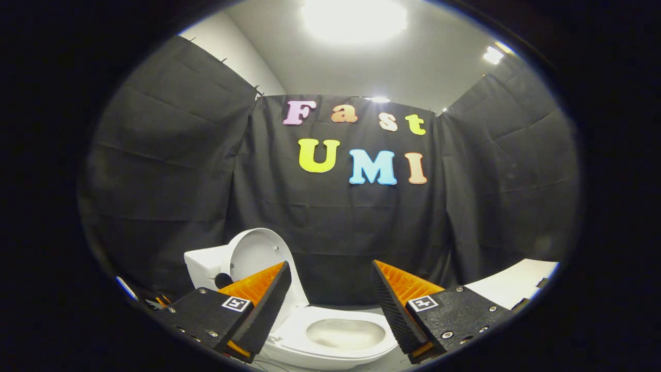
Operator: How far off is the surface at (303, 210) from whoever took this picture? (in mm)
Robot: 1081 millimeters.
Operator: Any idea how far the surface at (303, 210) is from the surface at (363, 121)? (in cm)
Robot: 99.7 centimeters.
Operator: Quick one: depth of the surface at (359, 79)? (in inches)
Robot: 94.2 inches.
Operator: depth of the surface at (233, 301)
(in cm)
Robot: 6.4 centimeters.
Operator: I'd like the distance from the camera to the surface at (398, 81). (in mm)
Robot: 2205 millimeters.
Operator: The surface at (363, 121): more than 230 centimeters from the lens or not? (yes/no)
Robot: No.
